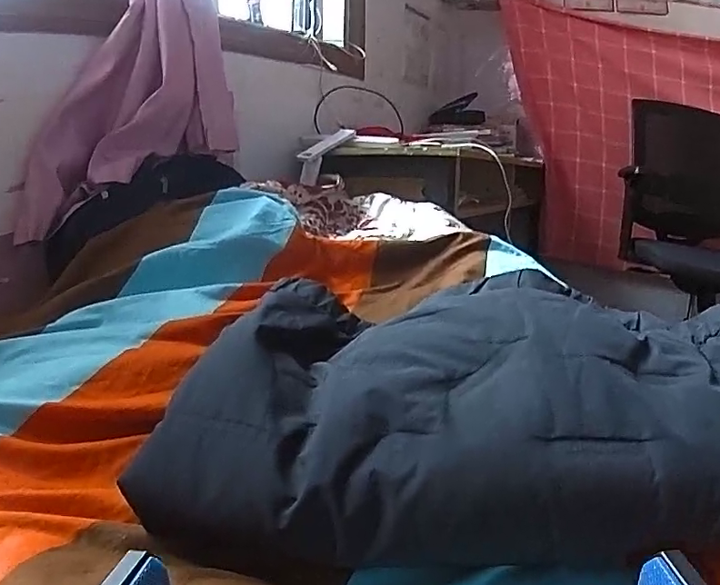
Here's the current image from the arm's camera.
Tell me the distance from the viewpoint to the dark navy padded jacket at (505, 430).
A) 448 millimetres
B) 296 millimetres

B

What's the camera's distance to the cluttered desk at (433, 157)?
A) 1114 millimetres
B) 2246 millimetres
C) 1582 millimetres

A

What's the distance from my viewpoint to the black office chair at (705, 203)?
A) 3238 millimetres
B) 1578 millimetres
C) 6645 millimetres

B

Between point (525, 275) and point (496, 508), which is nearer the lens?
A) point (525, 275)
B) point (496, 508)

B

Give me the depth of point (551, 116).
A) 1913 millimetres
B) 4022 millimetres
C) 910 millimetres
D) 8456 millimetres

A

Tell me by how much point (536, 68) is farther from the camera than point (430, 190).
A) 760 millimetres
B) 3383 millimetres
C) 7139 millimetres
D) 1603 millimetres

A

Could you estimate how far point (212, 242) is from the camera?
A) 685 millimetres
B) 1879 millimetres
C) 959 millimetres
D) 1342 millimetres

A

